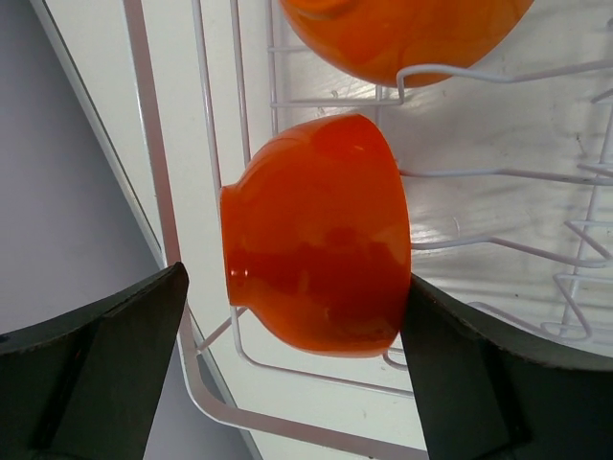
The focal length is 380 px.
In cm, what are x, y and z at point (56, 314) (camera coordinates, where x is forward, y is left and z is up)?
(26.7, 17.9, -5.9)

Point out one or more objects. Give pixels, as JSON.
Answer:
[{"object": "white wires", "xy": [491, 239]}]

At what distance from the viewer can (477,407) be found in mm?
78

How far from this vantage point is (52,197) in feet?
0.92

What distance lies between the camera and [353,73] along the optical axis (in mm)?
158

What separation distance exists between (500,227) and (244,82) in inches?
7.27

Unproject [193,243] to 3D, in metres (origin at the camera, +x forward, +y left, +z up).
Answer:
(0.302, 0.089, -0.009)

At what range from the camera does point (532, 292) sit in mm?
234

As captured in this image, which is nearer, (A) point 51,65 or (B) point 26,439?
(B) point 26,439

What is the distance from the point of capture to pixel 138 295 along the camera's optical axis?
109 mm

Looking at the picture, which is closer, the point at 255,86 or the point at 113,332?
the point at 113,332

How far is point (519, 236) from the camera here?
0.23 metres

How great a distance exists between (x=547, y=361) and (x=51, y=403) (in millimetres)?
91

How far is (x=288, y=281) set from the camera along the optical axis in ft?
0.40

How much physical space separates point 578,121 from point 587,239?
68 millimetres

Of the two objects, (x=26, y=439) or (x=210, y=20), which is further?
(x=210, y=20)

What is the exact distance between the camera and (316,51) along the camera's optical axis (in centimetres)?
15.6

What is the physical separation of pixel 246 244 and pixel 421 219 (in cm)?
15.0
